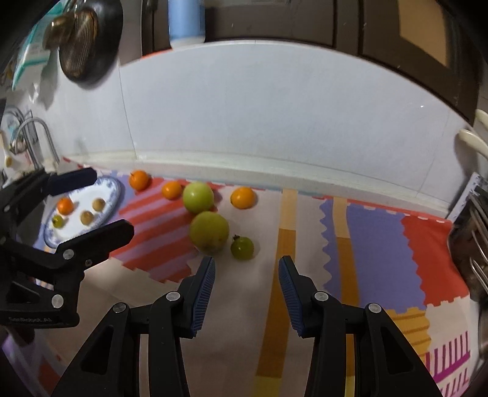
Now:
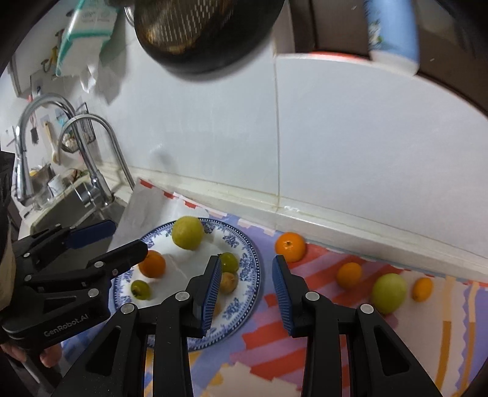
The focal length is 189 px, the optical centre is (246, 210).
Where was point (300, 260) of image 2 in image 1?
[145, 189]
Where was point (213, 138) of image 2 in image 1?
[100, 122]
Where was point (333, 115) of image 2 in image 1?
[145, 91]
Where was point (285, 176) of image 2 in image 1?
[134, 135]
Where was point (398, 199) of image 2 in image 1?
[197, 130]
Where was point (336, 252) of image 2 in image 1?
[169, 179]
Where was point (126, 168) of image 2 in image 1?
[55, 150]
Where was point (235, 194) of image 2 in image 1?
[115, 156]
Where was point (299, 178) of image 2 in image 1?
[140, 135]
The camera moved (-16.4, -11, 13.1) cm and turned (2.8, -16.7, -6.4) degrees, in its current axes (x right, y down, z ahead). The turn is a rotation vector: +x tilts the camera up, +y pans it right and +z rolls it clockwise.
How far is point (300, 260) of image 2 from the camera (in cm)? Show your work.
Same point in image 1: (145, 189)
Lens distortion: too large to triangulate
Depth by eye ≈ 24.9 cm
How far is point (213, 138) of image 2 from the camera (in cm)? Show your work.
Same point in image 1: (100, 122)
Lens distortion: too large to triangulate
Depth by eye ≈ 25.7 cm
